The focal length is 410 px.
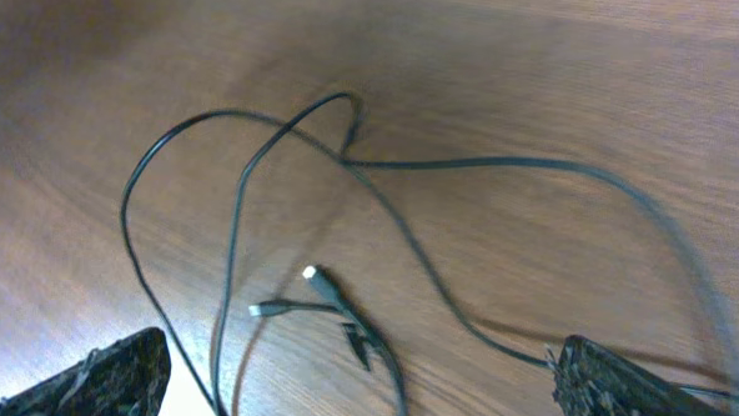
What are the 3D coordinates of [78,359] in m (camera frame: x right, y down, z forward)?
(-0.248, 0.128, 0.341)

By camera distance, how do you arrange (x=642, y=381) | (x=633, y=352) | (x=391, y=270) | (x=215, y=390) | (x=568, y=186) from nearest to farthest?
1. (x=642, y=381)
2. (x=633, y=352)
3. (x=568, y=186)
4. (x=391, y=270)
5. (x=215, y=390)

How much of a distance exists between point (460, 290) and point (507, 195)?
64 millimetres

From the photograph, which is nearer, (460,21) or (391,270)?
(391,270)

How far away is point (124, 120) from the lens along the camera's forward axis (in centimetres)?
40.1

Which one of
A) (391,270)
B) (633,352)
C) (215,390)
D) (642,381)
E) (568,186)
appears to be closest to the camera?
(642,381)

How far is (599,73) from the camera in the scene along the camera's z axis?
0.244 meters

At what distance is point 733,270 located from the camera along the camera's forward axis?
19.6cm

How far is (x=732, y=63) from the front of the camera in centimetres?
21.9

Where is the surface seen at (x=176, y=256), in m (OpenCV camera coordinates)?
(-0.157, 0.040, 0.329)

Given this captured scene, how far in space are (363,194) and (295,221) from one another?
0.183ft

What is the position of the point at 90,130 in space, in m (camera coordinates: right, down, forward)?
(-0.291, -0.081, 0.418)

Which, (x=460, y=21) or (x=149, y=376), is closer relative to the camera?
(x=149, y=376)

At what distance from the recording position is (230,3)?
1.275 ft

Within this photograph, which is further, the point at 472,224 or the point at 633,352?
the point at 472,224

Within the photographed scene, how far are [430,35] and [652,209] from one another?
184mm

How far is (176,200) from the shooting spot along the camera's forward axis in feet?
1.132

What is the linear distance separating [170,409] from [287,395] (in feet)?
0.328

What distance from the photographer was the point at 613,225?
22.0 cm

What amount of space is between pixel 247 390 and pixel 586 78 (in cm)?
29.7

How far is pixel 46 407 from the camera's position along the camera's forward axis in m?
0.060

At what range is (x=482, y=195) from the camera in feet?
0.822

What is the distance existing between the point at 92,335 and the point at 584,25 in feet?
1.450
